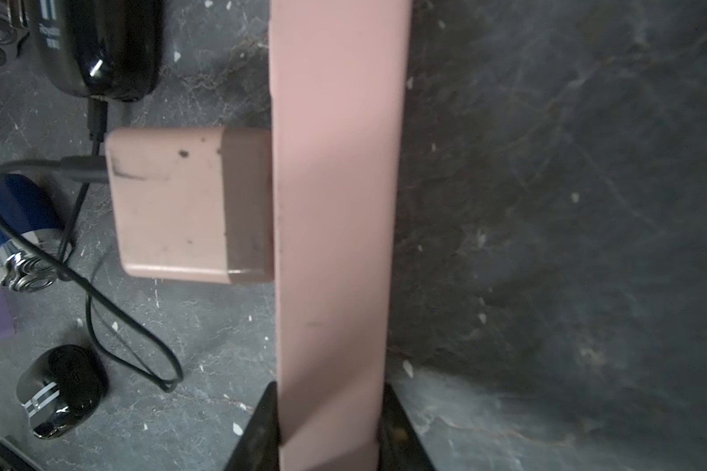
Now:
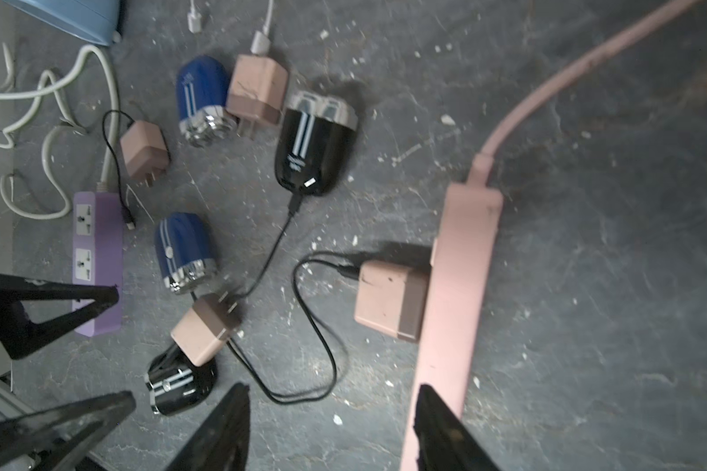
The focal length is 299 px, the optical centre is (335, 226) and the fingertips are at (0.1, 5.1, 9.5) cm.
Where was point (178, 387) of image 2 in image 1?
[47, 404]
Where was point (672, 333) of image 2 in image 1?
out of view
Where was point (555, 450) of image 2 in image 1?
out of view
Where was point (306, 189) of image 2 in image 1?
[96, 85]
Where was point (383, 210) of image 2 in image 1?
[230, 99]
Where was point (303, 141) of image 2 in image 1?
out of view
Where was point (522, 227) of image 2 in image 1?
[458, 62]
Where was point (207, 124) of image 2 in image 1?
out of view
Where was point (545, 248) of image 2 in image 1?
[507, 94]
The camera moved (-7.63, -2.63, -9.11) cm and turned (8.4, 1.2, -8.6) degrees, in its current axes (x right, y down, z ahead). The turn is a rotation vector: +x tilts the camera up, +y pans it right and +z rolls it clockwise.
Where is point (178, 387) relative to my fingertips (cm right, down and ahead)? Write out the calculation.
Same point in image 1: (47, 404)
Lens distortion: small
Corrected for the turn = (47, 404) rotated by (-8.4, -1.2, 8.6) degrees = (-24, 421)
Shift in x = -24 - 178 = -202 px
Pixels from centre = -24 - 335 = -359 px
Depth = (focal length * move right - pixels from centre * move ahead) / shift = (299 * (-7.63) - (-359) * (-9.11)) / (-202) = (-2281.37 - 3270.49) / (-202) = -5551.86 / (-202) = 27.5 cm
Right of the camera ≈ -14.4 cm
Down from the camera ≈ 13.9 cm
From the fingertips = (right, down, depth) - fingertips = (-14.4, 13.9, 27.5) - (0.1, 5.1, 9.5) = (-14.5, 8.8, 18.0) cm
Between the fingers? no
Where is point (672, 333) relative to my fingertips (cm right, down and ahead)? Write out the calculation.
Same point in image 1: out of view, so can't triangulate
Depth by eye ≈ 15.5 cm
Right of the camera ≈ 17.6 cm
Down from the camera ≈ 5.2 cm
From the fingertips = (right, down, depth) - fingertips = (17.6, 5.2, 15.5) - (0.1, 5.1, 9.5) = (17.5, 0.1, 6.0) cm
Between the fingers? no
